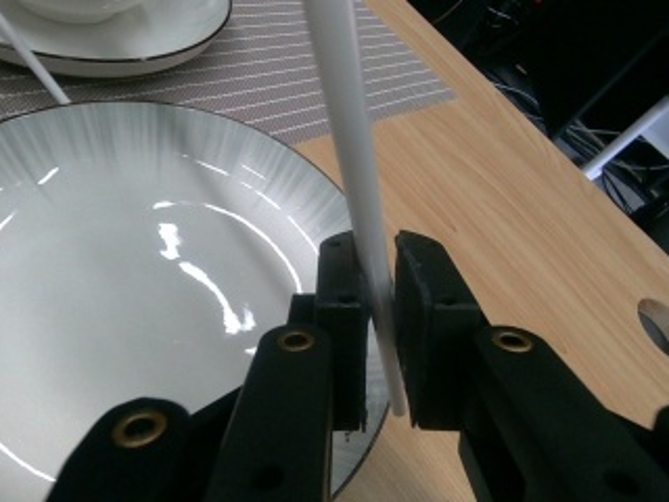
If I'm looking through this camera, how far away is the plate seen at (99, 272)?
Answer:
7.2 in
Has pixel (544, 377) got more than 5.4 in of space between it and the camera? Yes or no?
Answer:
No
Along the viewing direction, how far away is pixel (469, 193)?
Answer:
12.8 in
